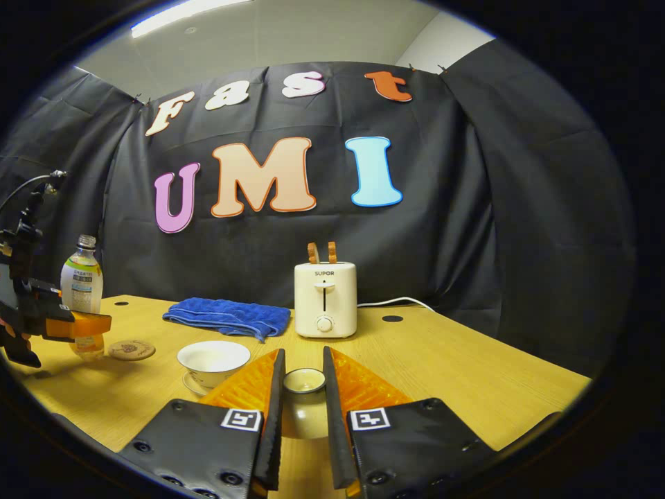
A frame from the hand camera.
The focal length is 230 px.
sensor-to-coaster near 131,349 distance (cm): 23.9
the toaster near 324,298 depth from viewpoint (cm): 45.7
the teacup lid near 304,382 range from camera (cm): 11.0
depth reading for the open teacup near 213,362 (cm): 23.0
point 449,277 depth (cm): 76.6
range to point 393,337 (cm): 45.4
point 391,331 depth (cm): 49.5
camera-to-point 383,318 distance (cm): 61.5
